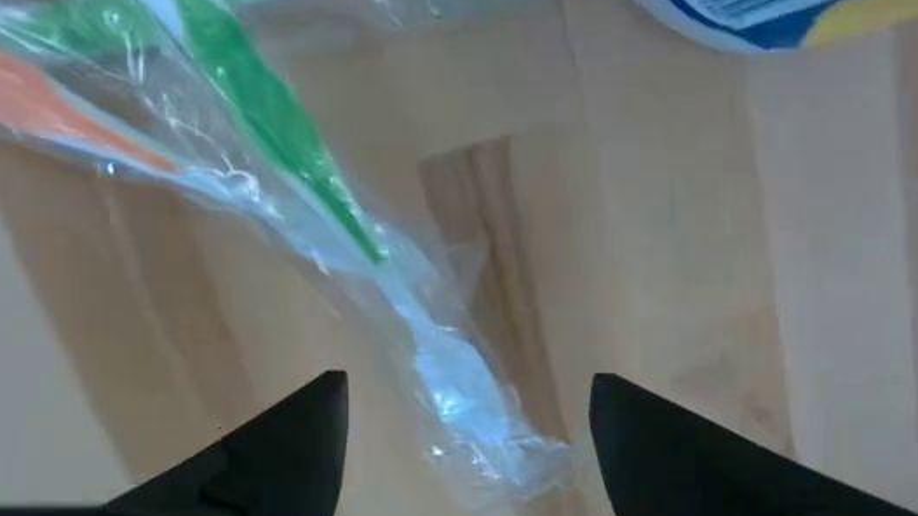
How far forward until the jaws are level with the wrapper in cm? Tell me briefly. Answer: Still 2.8 cm.
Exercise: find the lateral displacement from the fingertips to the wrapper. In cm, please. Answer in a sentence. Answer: That's 7.2 cm left.
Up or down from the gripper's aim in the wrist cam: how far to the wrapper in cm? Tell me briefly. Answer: Approximately 5.9 cm up.
